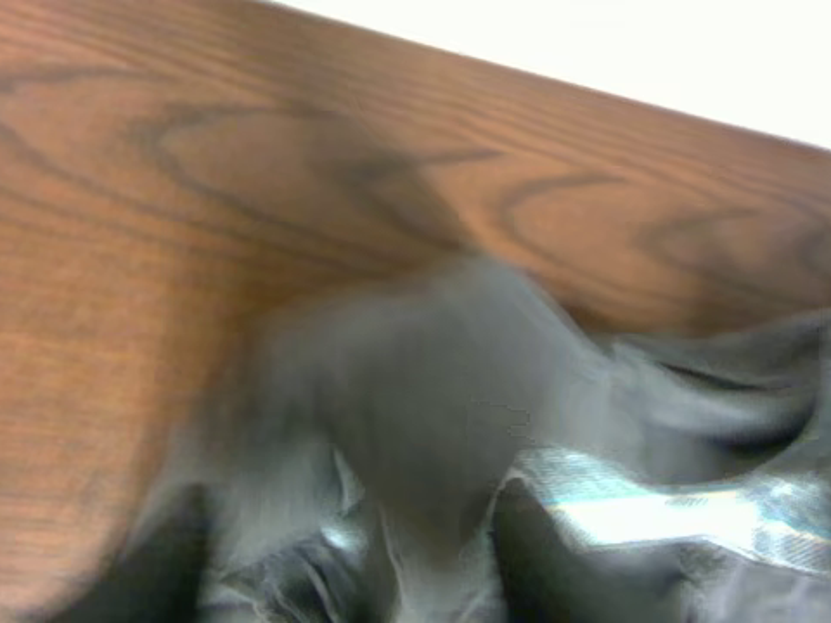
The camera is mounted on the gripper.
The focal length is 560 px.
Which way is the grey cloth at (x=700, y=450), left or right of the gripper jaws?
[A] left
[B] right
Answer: B
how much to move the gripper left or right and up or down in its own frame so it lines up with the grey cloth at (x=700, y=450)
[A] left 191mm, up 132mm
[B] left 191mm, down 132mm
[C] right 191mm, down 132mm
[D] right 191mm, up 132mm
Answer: C
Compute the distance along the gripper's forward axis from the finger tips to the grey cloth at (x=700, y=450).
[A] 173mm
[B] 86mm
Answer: A
